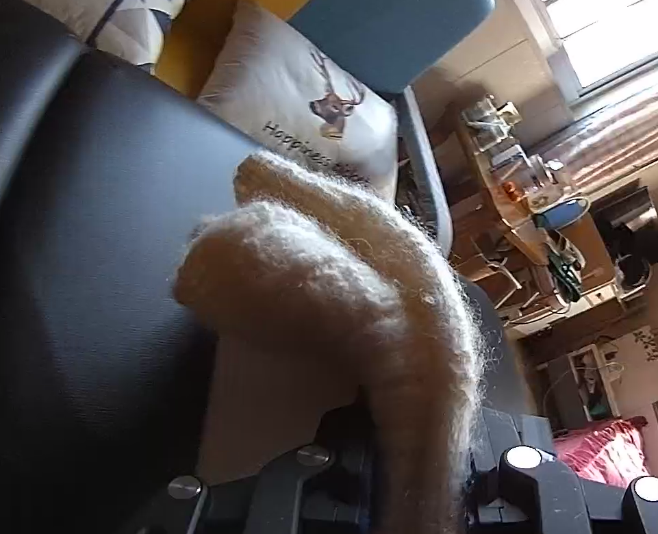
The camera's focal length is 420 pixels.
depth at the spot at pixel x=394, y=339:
3.5 in.
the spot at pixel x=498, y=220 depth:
46.7 in.
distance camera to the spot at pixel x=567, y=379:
94.3 in.
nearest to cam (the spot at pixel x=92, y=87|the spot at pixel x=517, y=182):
The spot at pixel x=92, y=87.
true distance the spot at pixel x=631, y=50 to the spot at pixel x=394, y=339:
75.7 in.
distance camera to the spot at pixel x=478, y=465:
3.0 in.
